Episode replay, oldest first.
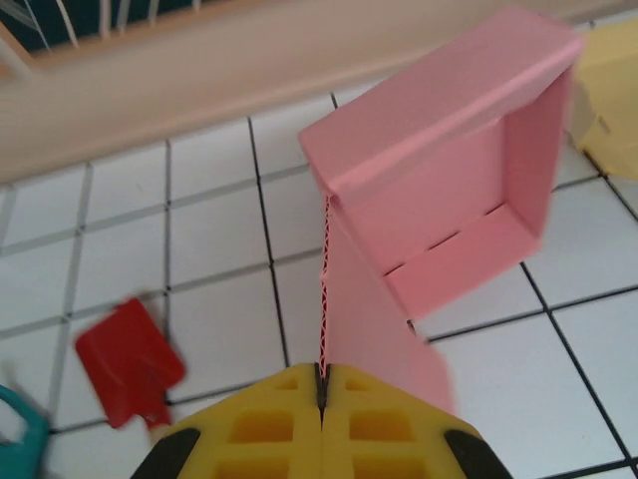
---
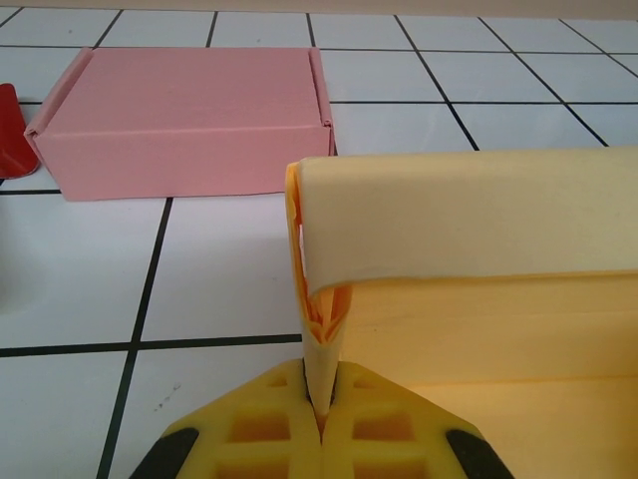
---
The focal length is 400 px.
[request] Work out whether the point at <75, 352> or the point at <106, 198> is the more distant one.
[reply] point at <106, 198>
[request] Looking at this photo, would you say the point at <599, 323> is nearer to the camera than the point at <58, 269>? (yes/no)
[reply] Yes
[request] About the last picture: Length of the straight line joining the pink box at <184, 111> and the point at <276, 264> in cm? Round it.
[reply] 10
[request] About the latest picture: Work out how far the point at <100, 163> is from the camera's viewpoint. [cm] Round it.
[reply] 20
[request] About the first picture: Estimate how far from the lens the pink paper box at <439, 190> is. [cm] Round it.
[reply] 23
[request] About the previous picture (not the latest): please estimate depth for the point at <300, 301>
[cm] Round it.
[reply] 33
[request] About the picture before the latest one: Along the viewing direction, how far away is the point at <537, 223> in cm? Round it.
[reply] 24
